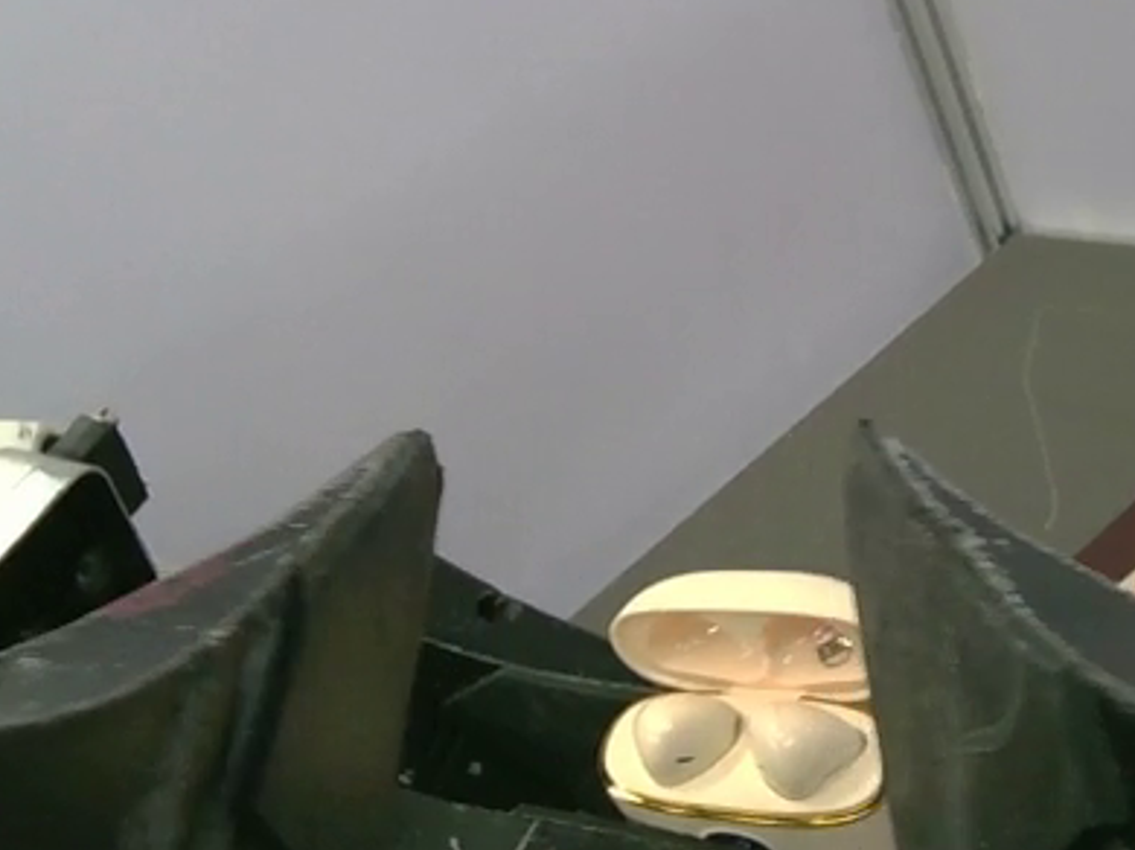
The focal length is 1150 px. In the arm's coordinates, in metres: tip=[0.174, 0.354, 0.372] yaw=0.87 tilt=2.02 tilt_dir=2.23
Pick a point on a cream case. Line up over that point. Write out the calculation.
Cream case: at (761, 656)
Going straight down, the gripper lands at: (834, 838)
Offset right in the image ~ -0.005 m
Offset up in the image ~ 0.030 m
Image right, in the arm's axes = (cos(yaw), sin(yaw)) = (cos(0.87), sin(0.87)) = (0.645, 0.764)
Image up, in the arm's axes = (-sin(yaw), cos(yaw)) = (-0.764, 0.645)
Move = offset right * image right + offset up * image up = -0.005 * (0.645, 0.764) + 0.030 * (-0.764, 0.645) = (-0.026, 0.016) m
Goal = tip + move = (0.174, 0.354) + (-0.026, 0.016) = (0.148, 0.370) m
Distance to move = sqrt((-0.026)**2 + 0.016**2) = 0.031 m
Lined up before moving (within 0.02 m)? 0.031 >= 0.02, so no
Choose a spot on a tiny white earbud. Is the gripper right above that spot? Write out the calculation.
Tiny white earbud: at (682, 735)
Going straight down, the gripper lands at: (834, 838)
Offset right in the image ~ -0.020 m
Offset up in the image ~ 0.019 m
Image right, in the arm's axes = (cos(yaw), sin(yaw)) = (cos(0.87), sin(0.87)) = (0.645, 0.764)
Image up, in the arm's axes = (-sin(yaw), cos(yaw)) = (-0.764, 0.645)
Move = offset right * image right + offset up * image up = -0.020 * (0.645, 0.764) + 0.019 * (-0.764, 0.645) = (-0.027, -0.003) m
Goal = tip + move = (0.174, 0.354) + (-0.027, -0.003) = (0.147, 0.351) m
Distance to move = sqrt((-0.027)**2 + (-0.003)**2) = 0.027 m
Lined up (within 0.02 m)? 0.027 >= 0.02, so no
